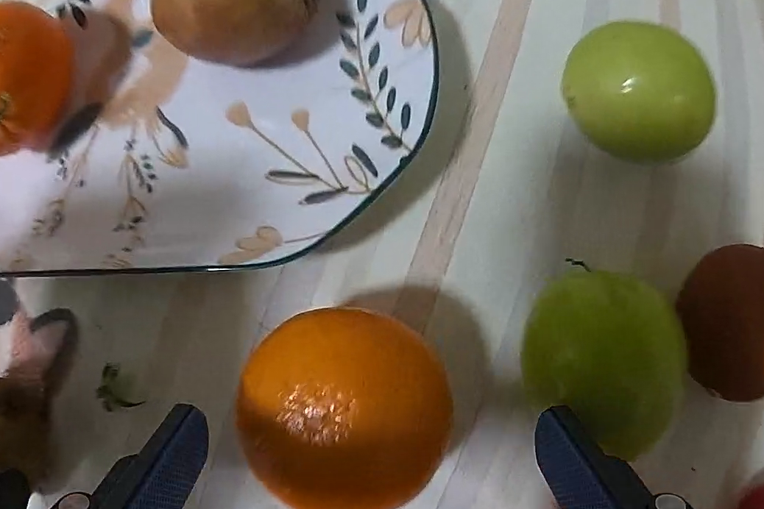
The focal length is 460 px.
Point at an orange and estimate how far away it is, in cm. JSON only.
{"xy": [342, 422], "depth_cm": 11.1}
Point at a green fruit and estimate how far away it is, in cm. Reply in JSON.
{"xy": [637, 87], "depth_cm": 12.3}
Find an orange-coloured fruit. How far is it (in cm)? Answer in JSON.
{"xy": [23, 83], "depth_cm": 13.7}
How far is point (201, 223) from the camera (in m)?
0.16
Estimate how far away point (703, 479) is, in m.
0.14
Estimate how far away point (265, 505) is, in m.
0.15
